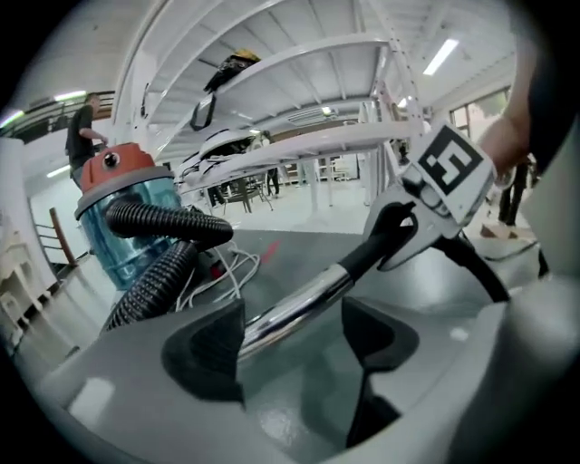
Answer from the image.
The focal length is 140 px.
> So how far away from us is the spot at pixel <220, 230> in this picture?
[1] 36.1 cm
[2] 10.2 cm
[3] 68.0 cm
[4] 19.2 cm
[4] 19.2 cm
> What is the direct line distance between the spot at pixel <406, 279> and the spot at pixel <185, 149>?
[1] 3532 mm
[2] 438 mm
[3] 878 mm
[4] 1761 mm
[4] 1761 mm
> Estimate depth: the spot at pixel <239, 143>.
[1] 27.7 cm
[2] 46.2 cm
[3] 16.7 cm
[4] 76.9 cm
[4] 76.9 cm
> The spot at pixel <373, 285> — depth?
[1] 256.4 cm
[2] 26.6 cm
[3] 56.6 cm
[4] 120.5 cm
[2] 26.6 cm
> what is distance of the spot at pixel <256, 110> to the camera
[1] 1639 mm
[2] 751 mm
[2] 751 mm
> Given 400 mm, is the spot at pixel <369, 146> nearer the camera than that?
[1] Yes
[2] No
[2] No
